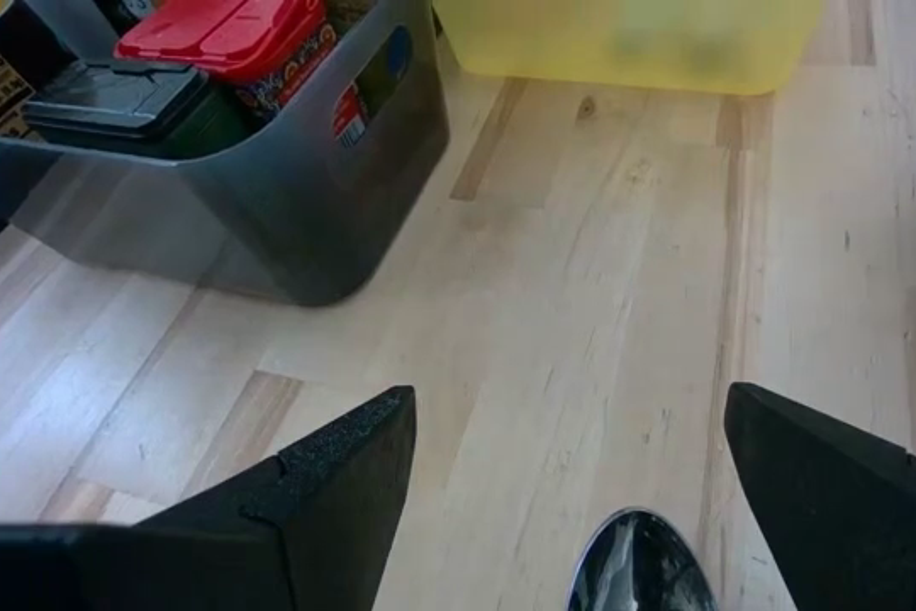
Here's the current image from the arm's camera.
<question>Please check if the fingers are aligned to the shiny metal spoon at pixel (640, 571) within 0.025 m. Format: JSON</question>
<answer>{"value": false}</answer>
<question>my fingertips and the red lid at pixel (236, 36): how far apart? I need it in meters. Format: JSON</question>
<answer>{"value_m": 0.161}</answer>
